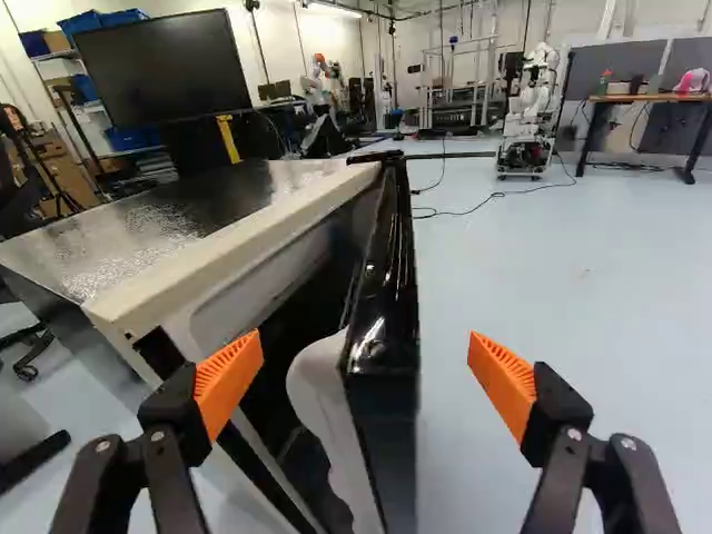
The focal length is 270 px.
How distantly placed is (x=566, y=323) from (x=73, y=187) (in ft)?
17.13

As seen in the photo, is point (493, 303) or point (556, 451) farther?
point (493, 303)

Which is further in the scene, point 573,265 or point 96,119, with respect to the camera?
point 96,119

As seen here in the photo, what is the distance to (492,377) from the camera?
15.0 cm

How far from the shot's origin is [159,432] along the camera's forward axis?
100 mm

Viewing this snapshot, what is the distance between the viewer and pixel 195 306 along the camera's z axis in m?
0.20

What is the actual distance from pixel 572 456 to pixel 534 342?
1186 mm

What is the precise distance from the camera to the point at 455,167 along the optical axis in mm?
3681

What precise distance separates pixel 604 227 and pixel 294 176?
7.652ft

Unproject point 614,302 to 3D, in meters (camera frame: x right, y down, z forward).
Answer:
(1.189, 0.112, 1.259)

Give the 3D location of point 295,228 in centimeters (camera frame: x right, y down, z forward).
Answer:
(-7.9, -5.5, 29.2)

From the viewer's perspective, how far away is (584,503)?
0.65 meters

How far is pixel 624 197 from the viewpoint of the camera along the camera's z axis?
2272 mm

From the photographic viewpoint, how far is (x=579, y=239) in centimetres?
176.1

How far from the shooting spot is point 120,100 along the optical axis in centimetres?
243.4

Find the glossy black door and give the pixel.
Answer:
[384,333]

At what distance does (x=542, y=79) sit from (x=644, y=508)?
3164 mm

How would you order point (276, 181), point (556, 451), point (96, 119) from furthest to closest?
point (96, 119) > point (276, 181) > point (556, 451)
